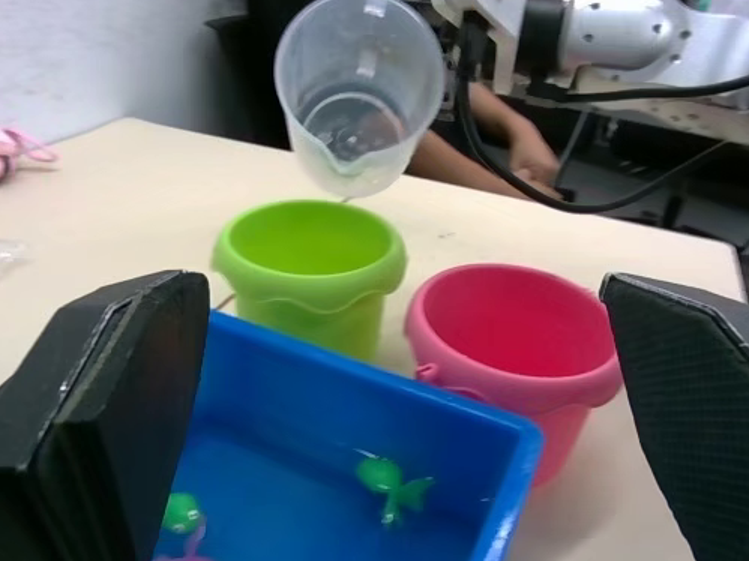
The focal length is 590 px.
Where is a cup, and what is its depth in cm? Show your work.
Location: (360, 71)
Opposite edges: (317, 0), (403, 172)
Size in the image = √((403 − 317)² + (172 − 0)²) = 192 px
Real size ≈ 11.2 cm
Distance from the camera = focal length × real size ÷ size in the image = 590 × 11.2 ÷ 192 = 34.4 cm
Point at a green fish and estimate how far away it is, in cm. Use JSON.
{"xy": [380, 473], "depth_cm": 29.1}
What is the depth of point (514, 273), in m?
0.34
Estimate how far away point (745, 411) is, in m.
0.07
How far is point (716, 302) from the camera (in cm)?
7.7
